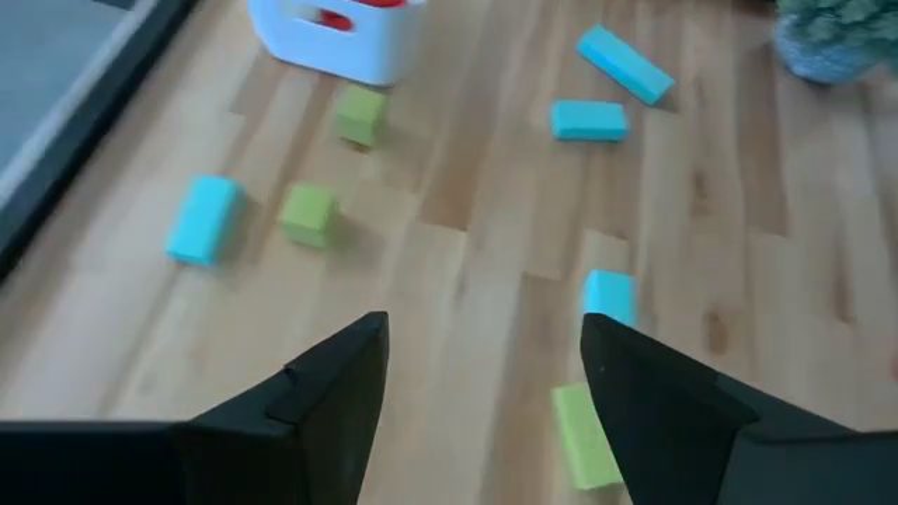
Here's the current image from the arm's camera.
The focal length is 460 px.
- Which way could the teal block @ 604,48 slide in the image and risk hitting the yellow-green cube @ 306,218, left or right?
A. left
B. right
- A. left
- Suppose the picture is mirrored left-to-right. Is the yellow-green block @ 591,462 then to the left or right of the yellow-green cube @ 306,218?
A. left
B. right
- A. left
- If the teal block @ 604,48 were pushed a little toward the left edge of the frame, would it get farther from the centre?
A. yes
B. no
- B. no
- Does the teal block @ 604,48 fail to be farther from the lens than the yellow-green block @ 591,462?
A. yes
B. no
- B. no
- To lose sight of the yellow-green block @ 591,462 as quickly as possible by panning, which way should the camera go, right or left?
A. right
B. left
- B. left
